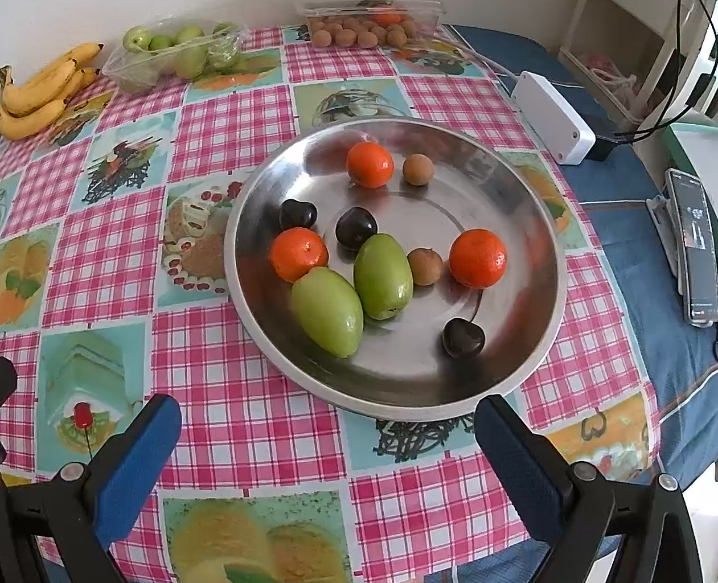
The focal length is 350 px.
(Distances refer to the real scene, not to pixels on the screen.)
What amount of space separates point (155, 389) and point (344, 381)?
127 millimetres

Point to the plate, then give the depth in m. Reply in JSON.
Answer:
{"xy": [526, 339], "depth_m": 0.205}

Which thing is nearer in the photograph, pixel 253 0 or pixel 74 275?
pixel 74 275

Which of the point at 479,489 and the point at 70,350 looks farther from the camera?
the point at 70,350

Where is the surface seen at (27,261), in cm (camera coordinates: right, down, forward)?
(-33.1, -3.3, 23.1)

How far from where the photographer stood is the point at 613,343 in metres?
0.23

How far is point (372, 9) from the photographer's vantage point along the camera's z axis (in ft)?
1.02

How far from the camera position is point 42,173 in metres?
0.28

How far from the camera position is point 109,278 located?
0.757ft

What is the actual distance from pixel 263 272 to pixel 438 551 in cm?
21.3

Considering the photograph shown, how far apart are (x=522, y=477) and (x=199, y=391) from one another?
0.633 ft

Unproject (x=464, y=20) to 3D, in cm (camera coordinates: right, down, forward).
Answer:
(19.2, -45.5, 44.0)

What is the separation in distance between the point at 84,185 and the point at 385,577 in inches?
17.02

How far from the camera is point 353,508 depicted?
17.5 cm

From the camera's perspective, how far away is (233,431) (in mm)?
192

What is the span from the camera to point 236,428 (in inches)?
7.59

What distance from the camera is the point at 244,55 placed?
371 mm

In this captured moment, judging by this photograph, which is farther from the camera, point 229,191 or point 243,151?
point 243,151
